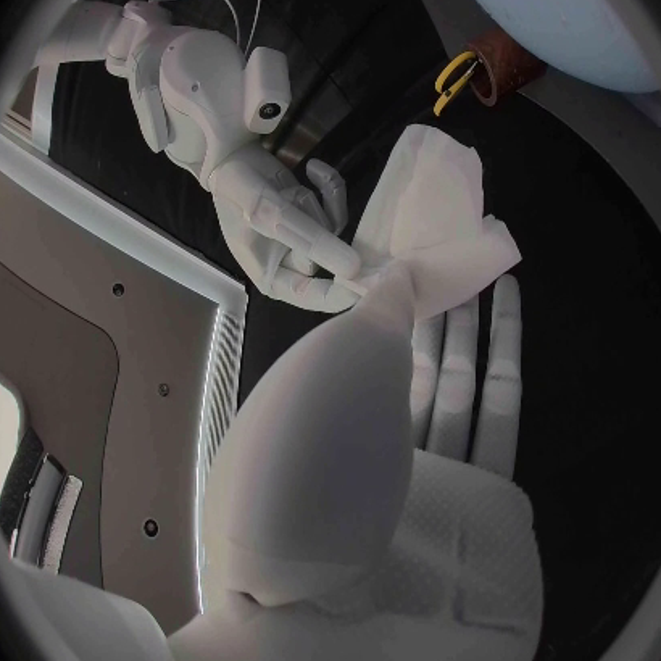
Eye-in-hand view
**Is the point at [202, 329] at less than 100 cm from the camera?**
No.

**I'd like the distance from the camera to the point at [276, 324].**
The point at [276, 324] sits about 113.5 cm away.

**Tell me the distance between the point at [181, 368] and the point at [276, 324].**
Approximately 61.5 cm.

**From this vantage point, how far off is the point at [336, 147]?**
Depth: 93.8 cm.

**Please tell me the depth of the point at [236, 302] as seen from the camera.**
About 147.5 cm.

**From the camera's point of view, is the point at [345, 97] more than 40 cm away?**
Yes.

